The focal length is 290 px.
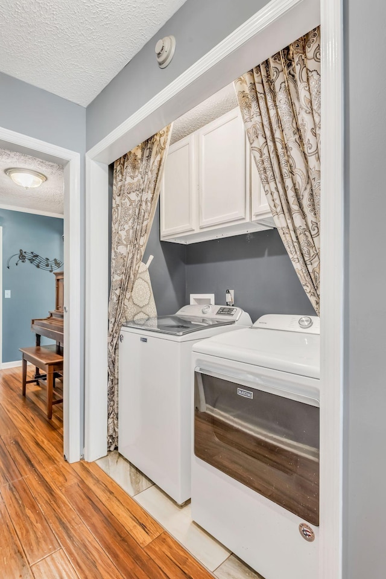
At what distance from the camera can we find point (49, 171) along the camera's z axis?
3.13m

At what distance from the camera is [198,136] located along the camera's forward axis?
2.10 m

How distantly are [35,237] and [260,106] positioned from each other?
170 inches

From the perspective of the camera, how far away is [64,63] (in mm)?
1616

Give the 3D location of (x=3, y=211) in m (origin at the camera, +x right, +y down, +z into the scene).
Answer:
(-2.81, -1.16, 4.25)

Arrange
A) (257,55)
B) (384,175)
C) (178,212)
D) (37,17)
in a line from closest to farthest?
(384,175) → (257,55) → (37,17) → (178,212)

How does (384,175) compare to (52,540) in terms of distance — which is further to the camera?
(52,540)

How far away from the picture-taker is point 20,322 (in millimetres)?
4367

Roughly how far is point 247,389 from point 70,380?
1.39 m

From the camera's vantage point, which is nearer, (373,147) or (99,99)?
(373,147)

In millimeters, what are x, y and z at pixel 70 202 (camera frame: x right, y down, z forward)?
(-856, -609, 2006)

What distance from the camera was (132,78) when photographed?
160cm

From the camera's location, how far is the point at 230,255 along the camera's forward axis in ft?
7.48

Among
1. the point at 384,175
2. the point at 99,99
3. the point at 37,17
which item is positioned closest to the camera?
the point at 384,175

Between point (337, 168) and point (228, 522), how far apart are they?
1.49 m

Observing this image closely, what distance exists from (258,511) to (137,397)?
97cm

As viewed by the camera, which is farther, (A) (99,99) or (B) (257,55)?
(A) (99,99)

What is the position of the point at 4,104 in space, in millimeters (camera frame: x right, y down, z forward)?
(-1125, -1105, 1708)

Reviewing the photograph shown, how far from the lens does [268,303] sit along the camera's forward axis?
2.02 meters

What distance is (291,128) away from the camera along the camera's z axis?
1.12m

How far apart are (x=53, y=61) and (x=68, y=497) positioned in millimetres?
2486

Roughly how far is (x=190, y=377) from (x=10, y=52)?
2020 millimetres

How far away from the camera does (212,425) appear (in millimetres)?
1340
